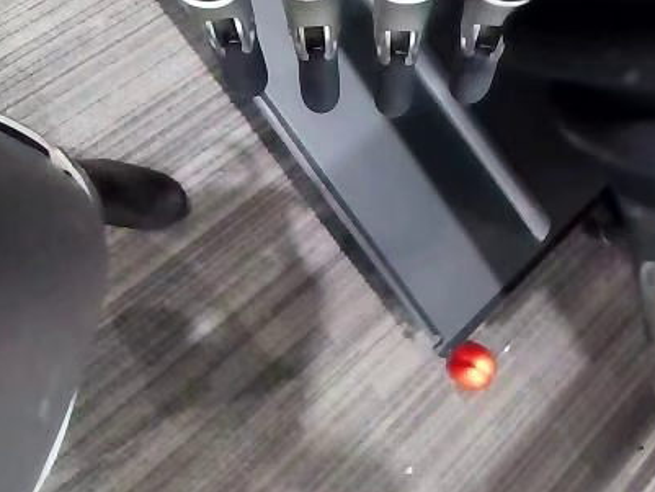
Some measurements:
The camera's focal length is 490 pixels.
> Can you tell me which is farther away, the point at x=214, y=466 or the point at x=539, y=365?
the point at x=539, y=365
> How far apart are the can seen at x=342, y=478 and the point at x=579, y=61 in real space, point to point?
I can't answer that: there isn't a can in the photo.
> Say the depth of the grey plank-pattern floor seen at x=247, y=357.
around 61.5 cm
> Where in the image can you see the small red ball?
x=472, y=370
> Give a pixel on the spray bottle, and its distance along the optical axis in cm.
I can't find the spray bottle in this picture.
